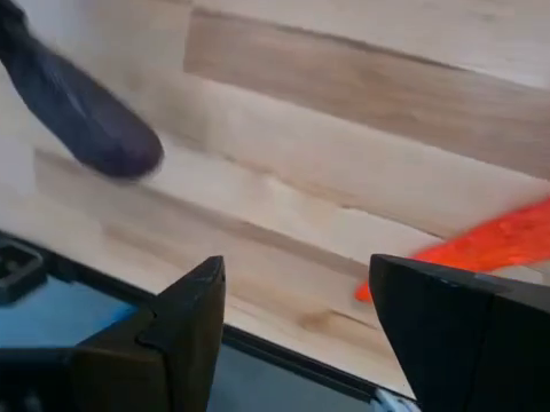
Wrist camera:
Taken left-right from the claw, the red pepper is located 125 millimetres to the right.
Along where the gripper points, the separation between its tips and the red pepper is 88 millimetres.
